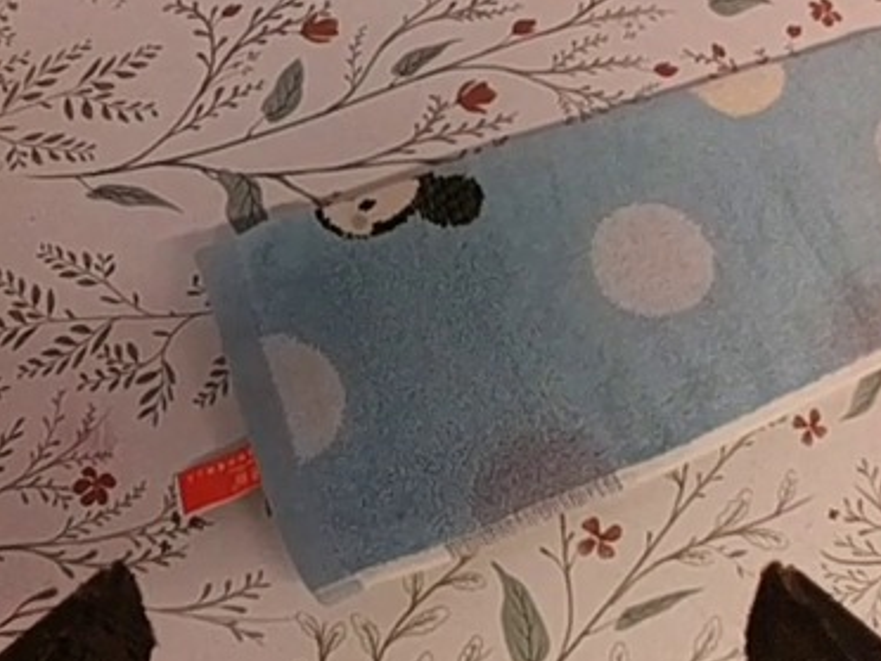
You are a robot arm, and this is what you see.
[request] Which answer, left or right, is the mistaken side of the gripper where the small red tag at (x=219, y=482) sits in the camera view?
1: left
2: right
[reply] 2
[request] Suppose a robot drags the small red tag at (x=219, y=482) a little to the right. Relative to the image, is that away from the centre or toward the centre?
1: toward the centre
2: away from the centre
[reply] 1
